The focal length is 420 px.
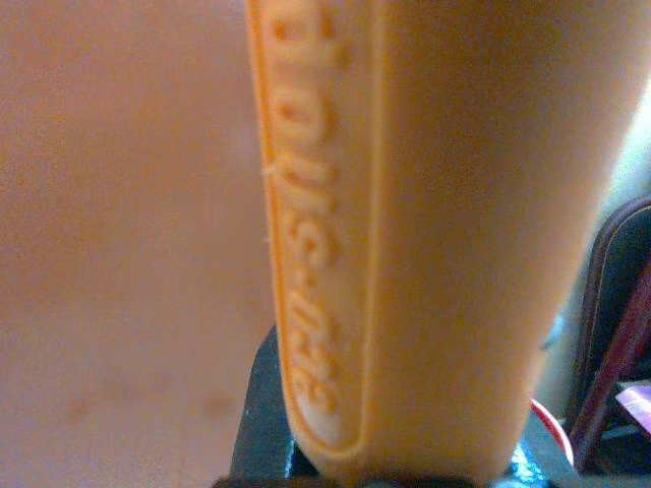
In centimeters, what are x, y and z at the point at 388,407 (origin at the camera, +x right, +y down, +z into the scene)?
(0.9, 2.5, 6.2)

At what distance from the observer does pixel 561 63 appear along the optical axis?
4.1 cm

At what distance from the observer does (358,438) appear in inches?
2.61

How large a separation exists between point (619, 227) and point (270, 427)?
79.9cm

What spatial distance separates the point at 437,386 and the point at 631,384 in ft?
2.960

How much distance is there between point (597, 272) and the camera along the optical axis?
0.734 m

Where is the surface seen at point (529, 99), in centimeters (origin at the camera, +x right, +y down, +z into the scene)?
(2.1, -1.5, 4.3)

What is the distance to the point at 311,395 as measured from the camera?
0.070 metres

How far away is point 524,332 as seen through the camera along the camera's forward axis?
0.056 m

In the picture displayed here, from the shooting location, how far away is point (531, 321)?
5.6 cm

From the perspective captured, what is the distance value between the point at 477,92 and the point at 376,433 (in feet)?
0.168

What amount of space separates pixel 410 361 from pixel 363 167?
0.092ft

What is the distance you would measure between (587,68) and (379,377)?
4.6 centimetres

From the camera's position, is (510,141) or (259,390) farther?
(259,390)

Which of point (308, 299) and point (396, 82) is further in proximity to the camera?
point (308, 299)

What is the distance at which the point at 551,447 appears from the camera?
7.0 centimetres

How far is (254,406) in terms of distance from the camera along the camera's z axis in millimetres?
75

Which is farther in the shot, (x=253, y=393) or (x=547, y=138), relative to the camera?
(x=253, y=393)

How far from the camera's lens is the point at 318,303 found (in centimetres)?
6.2

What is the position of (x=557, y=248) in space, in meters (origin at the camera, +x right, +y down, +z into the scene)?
(0.029, 0.001, 0.052)

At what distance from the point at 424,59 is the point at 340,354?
43 mm
